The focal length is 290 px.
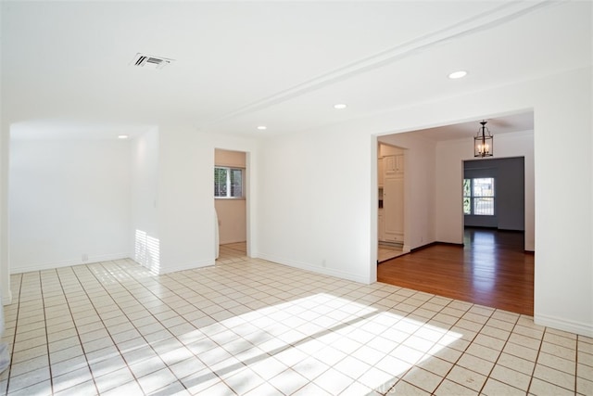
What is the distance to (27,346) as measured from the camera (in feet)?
8.07

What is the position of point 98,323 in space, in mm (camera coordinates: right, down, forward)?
(-1959, 1239, 2910)

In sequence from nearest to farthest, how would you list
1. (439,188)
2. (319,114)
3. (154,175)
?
(319,114) < (154,175) < (439,188)

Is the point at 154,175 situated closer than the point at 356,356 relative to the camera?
No

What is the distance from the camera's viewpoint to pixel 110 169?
5758mm

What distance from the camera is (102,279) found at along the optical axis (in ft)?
14.6

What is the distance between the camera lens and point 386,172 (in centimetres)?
702

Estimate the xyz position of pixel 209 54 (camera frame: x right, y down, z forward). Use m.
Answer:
(-0.67, -1.12, 2.28)

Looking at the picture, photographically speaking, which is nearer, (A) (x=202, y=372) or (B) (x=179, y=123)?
(A) (x=202, y=372)

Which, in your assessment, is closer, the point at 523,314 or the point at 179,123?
the point at 523,314

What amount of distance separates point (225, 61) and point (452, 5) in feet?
5.42

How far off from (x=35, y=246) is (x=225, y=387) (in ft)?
16.5

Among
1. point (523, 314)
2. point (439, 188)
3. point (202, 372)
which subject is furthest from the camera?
point (439, 188)

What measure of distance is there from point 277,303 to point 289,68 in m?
2.51

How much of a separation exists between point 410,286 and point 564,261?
5.76 ft

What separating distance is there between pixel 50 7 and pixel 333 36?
1.69 meters

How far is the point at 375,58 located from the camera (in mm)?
2357

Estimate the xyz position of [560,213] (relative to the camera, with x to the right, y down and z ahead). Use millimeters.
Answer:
(2412, 144, 2689)

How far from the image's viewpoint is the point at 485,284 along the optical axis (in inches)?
161

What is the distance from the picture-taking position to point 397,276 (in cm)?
452

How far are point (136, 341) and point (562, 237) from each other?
3.90 m

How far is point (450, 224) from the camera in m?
7.23

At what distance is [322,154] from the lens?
475cm
